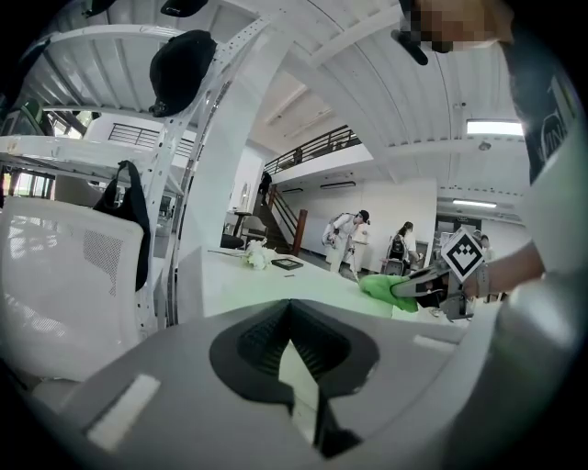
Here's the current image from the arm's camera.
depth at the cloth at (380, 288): 10.5 in.
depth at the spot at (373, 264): 129.4 in.
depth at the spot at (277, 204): 200.5 in.
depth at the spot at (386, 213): 126.7 in.
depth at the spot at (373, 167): 116.8 in.
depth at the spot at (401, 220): 116.5 in.
